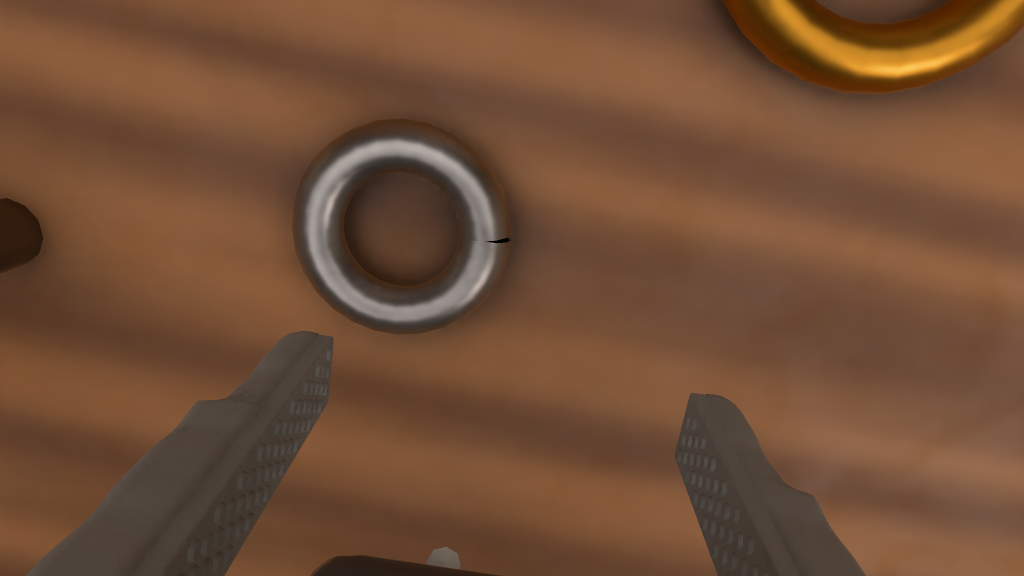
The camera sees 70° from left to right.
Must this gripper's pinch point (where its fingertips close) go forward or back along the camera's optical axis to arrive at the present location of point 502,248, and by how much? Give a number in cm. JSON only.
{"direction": "forward", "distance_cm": 2.9}

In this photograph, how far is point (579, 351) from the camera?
0.216 meters

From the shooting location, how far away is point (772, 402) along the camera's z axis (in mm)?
219

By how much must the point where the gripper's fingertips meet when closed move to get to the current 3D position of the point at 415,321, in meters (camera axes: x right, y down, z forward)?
(-0.025, -0.016, 0.033)

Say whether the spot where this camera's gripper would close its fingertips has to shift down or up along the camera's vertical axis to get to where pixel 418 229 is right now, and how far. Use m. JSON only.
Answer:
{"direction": "up", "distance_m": 0.041}

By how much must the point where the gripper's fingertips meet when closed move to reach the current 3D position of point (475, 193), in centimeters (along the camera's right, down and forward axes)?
(-0.8, -4.9, 2.3)

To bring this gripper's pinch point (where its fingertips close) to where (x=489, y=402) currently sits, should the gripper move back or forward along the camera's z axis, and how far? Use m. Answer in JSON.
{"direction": "forward", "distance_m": 0.055}

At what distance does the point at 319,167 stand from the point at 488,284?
0.177 feet

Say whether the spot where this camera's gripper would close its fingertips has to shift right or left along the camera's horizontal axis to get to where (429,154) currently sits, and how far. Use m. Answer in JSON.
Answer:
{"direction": "left", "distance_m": 0.020}

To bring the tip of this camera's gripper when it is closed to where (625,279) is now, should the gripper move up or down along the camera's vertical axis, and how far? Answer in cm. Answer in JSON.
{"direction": "up", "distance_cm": 2.7}

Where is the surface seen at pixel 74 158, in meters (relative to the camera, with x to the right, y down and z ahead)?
(-0.122, -0.036, 0.204)

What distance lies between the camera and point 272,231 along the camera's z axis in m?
0.208

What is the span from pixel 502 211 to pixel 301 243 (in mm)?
55

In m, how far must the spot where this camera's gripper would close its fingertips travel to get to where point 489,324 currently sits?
0.050

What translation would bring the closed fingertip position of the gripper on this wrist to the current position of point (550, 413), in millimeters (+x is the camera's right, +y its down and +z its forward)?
(13, 13, 55)

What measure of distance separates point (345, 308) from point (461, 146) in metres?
0.054

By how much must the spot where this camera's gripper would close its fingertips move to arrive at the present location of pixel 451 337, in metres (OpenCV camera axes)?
(-0.017, -0.010, 0.049)

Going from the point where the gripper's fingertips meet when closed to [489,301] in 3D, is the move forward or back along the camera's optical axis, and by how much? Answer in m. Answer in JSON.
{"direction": "forward", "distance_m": 0.045}

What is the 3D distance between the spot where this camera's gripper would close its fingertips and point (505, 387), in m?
0.053

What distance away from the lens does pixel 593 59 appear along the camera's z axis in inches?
7.57
